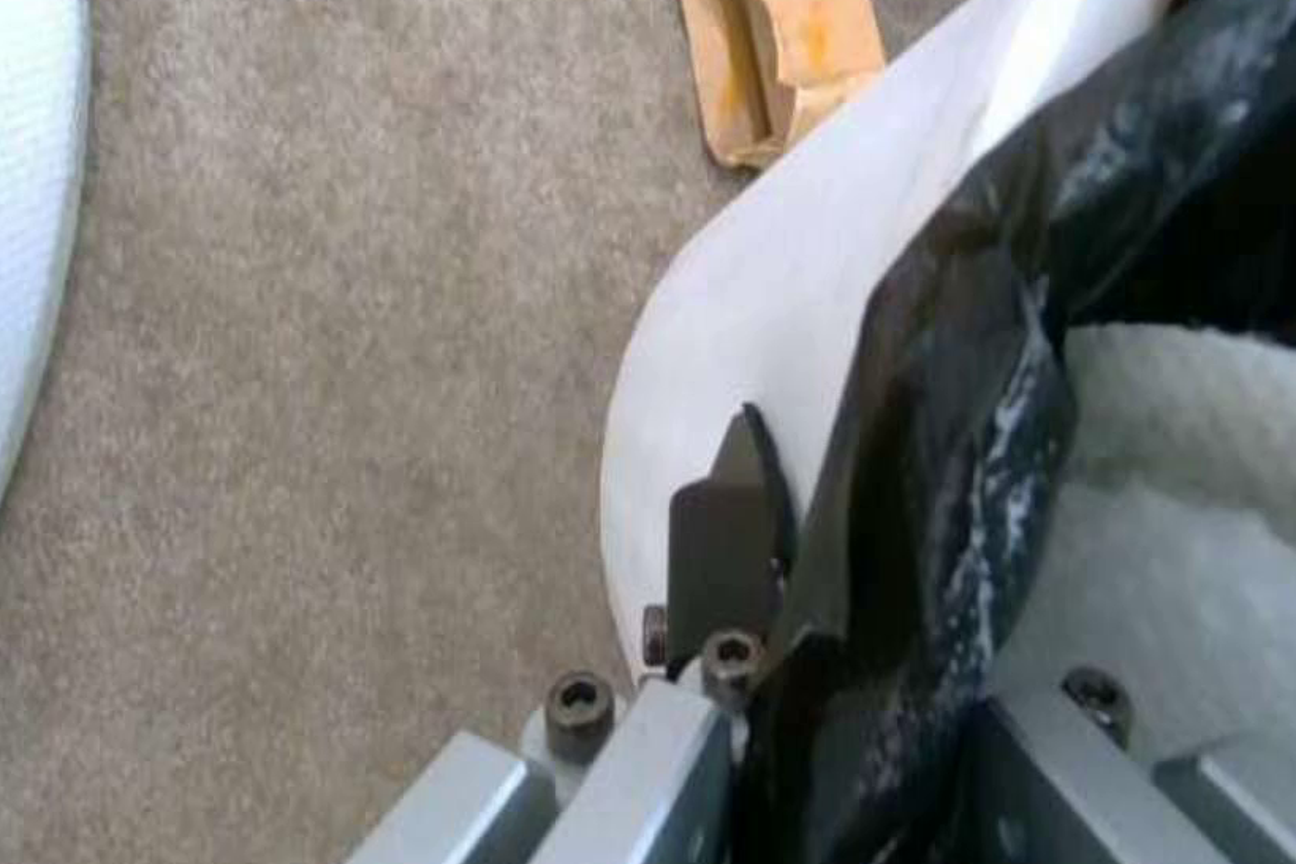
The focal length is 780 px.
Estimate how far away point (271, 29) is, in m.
0.354
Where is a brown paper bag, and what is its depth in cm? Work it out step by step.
Pixel: (780, 29)
Opposite edges: (687, 42), (873, 9)
Size in pixels = sqrt((873 - 687)^2 + (42 - 9)^2) = 189 px
Actual size: about 12.1 cm
Depth = focal length * actual size / size in pixels = 780 * 12.1 / 189 = 49.9 cm
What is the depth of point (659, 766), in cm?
8.0
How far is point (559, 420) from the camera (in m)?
0.397
